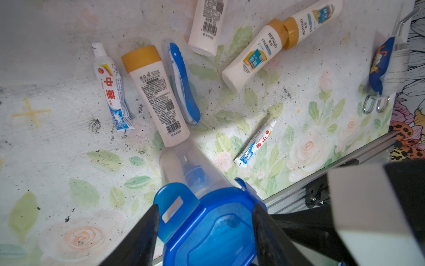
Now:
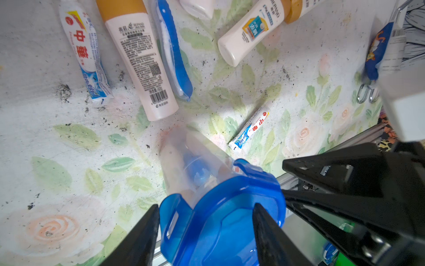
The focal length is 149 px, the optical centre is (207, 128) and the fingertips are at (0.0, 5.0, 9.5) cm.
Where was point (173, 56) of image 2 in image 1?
[183, 90]
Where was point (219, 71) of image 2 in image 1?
[223, 96]
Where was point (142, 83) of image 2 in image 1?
[159, 118]
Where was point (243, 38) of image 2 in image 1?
[244, 69]
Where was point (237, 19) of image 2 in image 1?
[239, 52]
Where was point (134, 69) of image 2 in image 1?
[152, 107]
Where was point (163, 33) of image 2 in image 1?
[175, 71]
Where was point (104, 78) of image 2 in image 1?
[126, 112]
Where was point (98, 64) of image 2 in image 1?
[122, 102]
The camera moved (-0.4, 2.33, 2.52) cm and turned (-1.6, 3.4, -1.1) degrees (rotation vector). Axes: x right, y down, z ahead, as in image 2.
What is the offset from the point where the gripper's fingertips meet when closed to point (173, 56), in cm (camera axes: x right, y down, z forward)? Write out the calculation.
Match in image 1: (183, 90)
Lens distortion: small, but non-square pixels can throw off triangulation
Depth ≈ 17.5 cm
Right of the camera ≈ -4.0 cm
Down from the camera ≈ -7.9 cm
Offset = (right, down, depth) - fingertips = (-4.0, -7.9, 17.5) - (0.0, 5.0, 9.5) = (-4.0, -12.9, 8.0) cm
Between the fingers? no
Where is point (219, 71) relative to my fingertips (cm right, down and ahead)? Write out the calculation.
Match in image 1: (223, 96)
Lens distortion: small
Corrected for the turn = (223, 96) rotated by (1.6, -3.4, 1.1) degrees = (215, 92)
Disparity in y = 92 - 71 = 21 px
Pixels from centre = 92 - 128 = -36 px
Depth = (focal length · move down - pixels from centre · move ahead) / disparity = (149 · 2.33 - (-36) · 2.52) / 21 = (347.17 - (-90.72)) / 21 = 437.89 / 21 = 20.9 cm
Right of the camera ≈ 1.6 cm
Down from the camera ≈ -7.6 cm
Offset = (right, down, depth) - fingertips = (1.6, -7.6, 20.9) - (0.0, 5.0, 9.5) = (1.6, -12.6, 11.4) cm
Between the fingers? no
